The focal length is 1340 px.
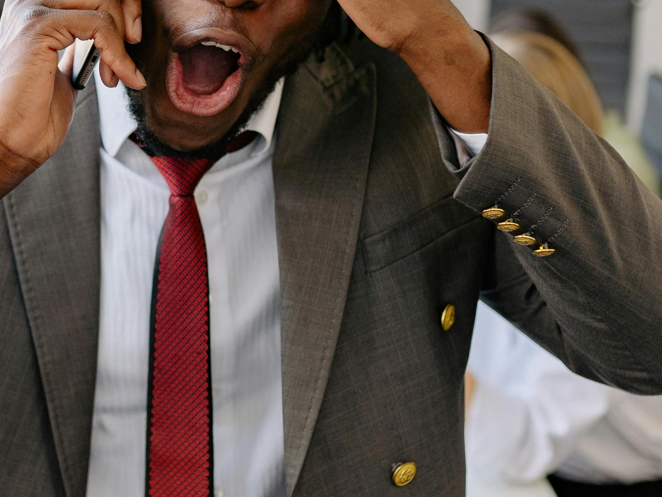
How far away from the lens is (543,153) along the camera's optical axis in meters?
1.07

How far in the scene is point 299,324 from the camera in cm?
114

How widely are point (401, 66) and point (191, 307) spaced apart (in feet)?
1.00

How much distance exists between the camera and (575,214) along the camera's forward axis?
107cm

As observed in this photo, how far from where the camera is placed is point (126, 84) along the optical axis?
104cm

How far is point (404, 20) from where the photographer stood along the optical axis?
1.02m

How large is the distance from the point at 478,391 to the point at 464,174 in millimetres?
885

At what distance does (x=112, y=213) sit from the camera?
1185 mm

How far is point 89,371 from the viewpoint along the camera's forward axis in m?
1.12

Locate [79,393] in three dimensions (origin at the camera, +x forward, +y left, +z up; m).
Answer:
(1.12, 0.21, -0.12)

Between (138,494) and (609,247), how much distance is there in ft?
1.47

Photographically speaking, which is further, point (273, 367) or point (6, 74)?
point (273, 367)

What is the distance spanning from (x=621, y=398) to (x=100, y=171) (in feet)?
3.50

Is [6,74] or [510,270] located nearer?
[6,74]

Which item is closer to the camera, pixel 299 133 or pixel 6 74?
pixel 6 74

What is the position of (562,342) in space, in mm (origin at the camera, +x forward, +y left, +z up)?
(1221, -200, -82)

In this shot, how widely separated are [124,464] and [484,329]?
3.20 ft

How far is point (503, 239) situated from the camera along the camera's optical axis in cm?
123

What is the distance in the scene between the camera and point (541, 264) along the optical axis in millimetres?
1097

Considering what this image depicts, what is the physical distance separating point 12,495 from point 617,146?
2.03 metres

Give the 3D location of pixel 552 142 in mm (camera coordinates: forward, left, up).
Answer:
(1078, -170, 83)
